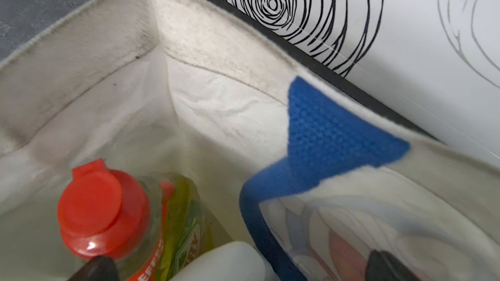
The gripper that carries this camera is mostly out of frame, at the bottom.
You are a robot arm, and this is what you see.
Prompt: To line the hand up with the bag at pixel (198, 115), how far left or right, and how far up or down? Measure in inches.
Response: left by 0.9, up by 0.6

Prompt: How far away along the pointing direction is the bag at pixel (198, 115) from the gripper fingertips? Measure in inches.
Response: 2.5

